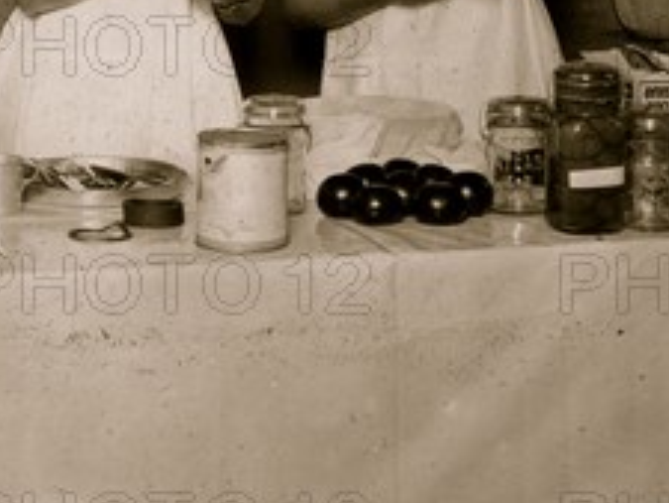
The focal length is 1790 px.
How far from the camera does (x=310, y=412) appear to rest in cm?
286

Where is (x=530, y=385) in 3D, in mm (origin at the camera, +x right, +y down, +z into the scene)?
(321, 218, 2971)

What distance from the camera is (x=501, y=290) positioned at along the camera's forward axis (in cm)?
292

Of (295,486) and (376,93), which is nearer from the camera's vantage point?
(295,486)

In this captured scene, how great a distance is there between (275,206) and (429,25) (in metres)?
1.41

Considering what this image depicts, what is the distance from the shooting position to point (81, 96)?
3793mm

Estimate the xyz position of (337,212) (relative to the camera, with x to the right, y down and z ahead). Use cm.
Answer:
(0, -7, 308)

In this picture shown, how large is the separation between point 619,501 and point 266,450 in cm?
64

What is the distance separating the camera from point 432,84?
4.16 meters

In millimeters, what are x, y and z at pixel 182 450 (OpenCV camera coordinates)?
(-237, 310, 2802)

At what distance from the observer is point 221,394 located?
2.81 metres

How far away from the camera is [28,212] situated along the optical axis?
3130mm

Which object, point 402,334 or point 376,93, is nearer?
point 402,334

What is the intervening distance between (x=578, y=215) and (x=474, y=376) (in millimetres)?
324

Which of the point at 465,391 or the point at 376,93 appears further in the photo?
the point at 376,93

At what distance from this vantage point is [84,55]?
3.77m

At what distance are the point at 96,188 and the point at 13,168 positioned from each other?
0.49ft

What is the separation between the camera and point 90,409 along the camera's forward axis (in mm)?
2760

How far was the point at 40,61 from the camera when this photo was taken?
149 inches

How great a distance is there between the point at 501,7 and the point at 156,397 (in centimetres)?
174

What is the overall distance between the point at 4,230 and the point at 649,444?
1142 mm
